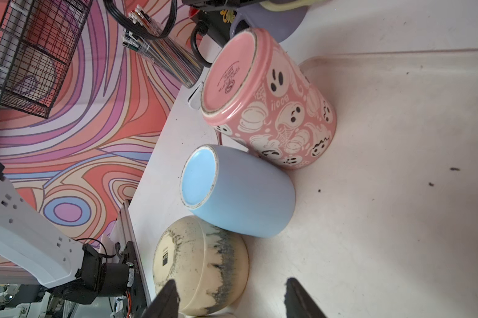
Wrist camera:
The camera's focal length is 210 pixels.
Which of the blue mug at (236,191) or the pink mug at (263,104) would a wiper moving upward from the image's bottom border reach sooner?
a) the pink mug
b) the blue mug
b

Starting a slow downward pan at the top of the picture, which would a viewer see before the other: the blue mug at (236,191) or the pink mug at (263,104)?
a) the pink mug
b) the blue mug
a

